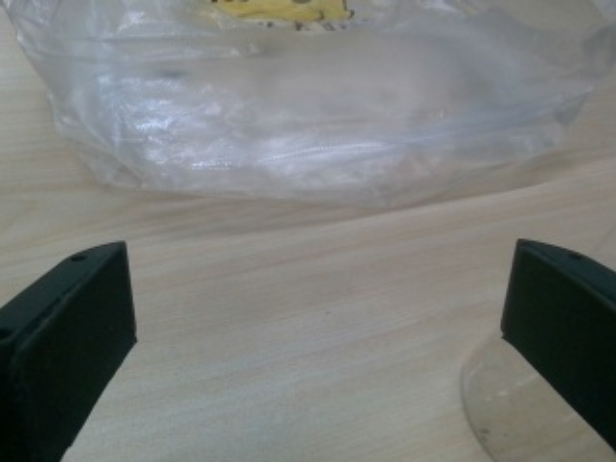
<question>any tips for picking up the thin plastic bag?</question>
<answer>pinch a loose fold gently</answer>
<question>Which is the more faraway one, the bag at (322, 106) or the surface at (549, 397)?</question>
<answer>bag at (322, 106)</answer>
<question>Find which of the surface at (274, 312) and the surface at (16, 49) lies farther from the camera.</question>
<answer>surface at (16, 49)</answer>
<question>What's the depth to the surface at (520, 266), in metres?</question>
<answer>0.094</answer>
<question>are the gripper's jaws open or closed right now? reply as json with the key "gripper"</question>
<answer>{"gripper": "open"}</answer>
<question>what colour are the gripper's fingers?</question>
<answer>the gripper's fingers are black.</answer>
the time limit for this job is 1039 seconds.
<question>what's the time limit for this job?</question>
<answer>the time limit is 1039 seconds.</answer>
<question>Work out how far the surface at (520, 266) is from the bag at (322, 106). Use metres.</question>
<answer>0.207</answer>
